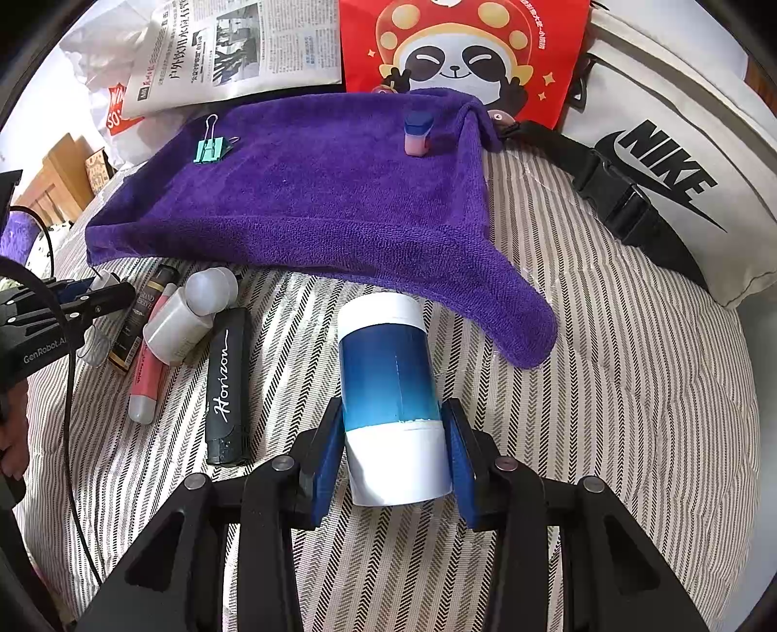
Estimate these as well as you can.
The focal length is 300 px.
As the camera sees it, on which side, left or right, is the blue-and-white tube at (395, 435) free to be touched without a sideways swipe also catching the pink tube at (144, 391)?
Right.

Which edge of the photo, right or left, is the pink tube at (144, 391) farther from?
Right.

